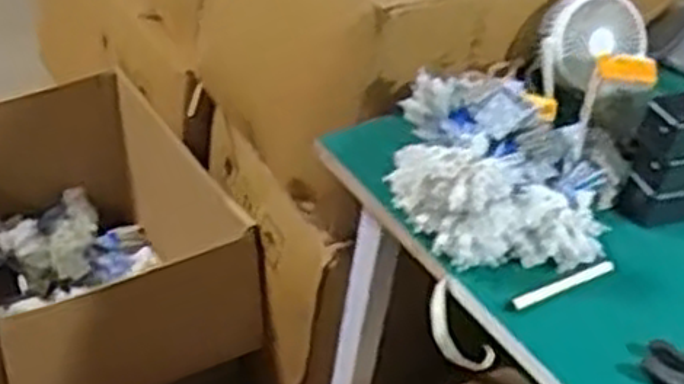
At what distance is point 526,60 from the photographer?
4.357 feet

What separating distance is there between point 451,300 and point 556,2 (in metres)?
0.453

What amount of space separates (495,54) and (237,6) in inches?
15.42

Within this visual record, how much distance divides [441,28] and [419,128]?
0.124m

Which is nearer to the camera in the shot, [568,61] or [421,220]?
[421,220]

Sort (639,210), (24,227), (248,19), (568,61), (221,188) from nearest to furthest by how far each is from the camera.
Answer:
(639,210) < (568,61) < (248,19) < (221,188) < (24,227)

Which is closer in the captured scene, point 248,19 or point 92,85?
point 248,19

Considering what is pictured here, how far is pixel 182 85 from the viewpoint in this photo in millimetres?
1679

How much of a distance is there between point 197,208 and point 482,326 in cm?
93.0

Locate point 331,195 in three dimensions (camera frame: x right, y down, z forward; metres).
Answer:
(-0.015, 0.005, 1.369)

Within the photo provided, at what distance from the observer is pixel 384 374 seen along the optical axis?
1.401 meters

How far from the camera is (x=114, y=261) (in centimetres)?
194.5

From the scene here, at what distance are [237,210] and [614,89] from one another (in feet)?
2.340

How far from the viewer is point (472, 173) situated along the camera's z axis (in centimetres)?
99.1

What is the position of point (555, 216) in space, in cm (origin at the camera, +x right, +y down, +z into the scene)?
(21.7, 2.5, 102.9)

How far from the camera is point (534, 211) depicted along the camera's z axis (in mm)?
1024

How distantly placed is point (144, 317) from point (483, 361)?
0.631 meters

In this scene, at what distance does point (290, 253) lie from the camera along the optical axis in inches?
58.96

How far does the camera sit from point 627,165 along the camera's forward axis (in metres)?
1.178

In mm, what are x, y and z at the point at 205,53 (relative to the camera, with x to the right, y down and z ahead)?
(-220, -225, 1605)

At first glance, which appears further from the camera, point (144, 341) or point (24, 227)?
point (24, 227)

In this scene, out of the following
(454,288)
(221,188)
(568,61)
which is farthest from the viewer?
(221,188)

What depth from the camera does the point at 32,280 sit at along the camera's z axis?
1893mm
